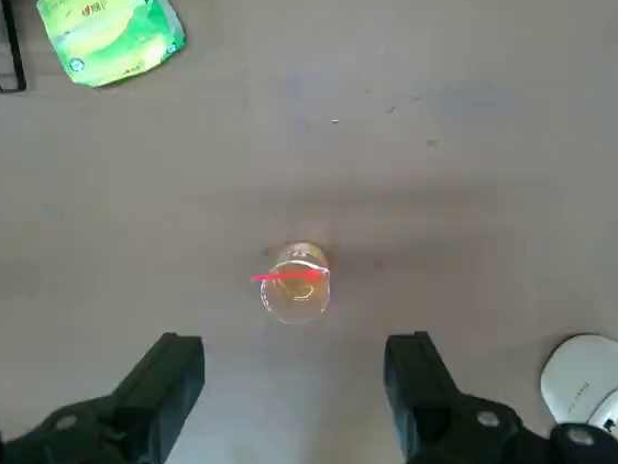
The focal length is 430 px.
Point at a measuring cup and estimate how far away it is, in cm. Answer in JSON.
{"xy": [296, 286], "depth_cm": 52.7}
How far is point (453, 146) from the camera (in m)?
0.531
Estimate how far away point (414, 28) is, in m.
0.505
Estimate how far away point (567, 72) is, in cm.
50.5
